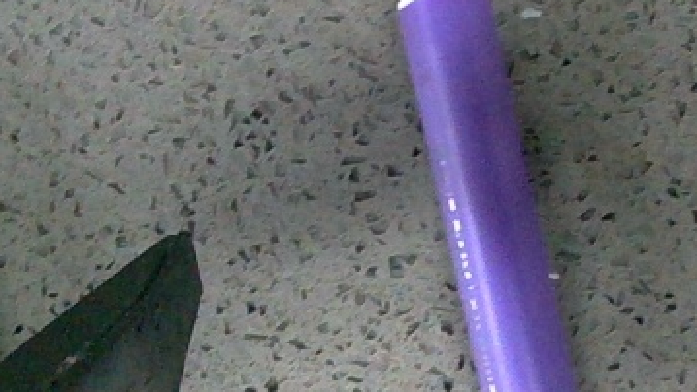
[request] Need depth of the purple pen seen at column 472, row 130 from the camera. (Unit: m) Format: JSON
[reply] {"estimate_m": 0.126}
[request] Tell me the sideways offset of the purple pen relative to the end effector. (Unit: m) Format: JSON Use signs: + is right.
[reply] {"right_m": -0.002}
